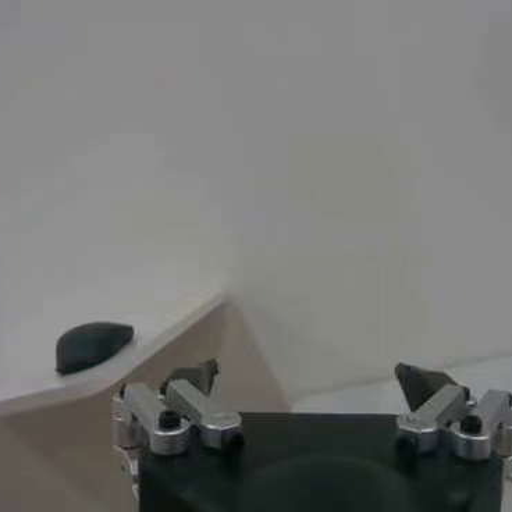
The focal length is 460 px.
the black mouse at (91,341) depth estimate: 474 mm
